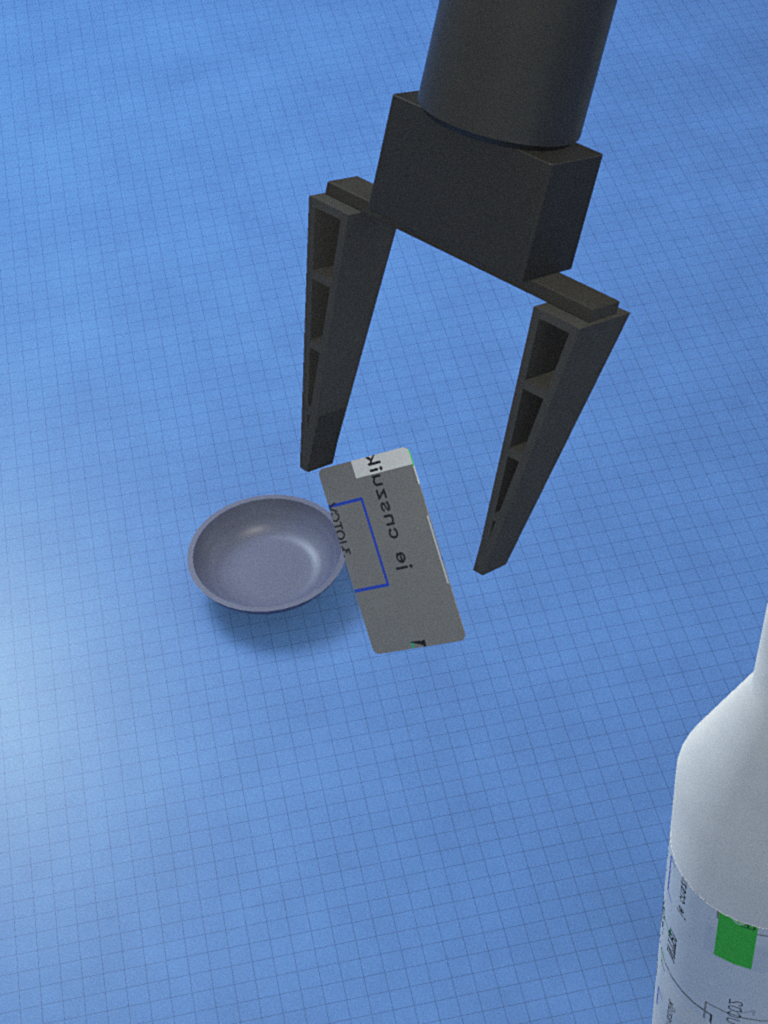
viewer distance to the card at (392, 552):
79.4 centimeters
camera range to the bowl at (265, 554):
98.6 centimeters
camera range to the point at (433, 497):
101.5 centimeters
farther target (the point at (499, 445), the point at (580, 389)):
the point at (499, 445)
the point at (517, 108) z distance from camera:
66.9 centimeters
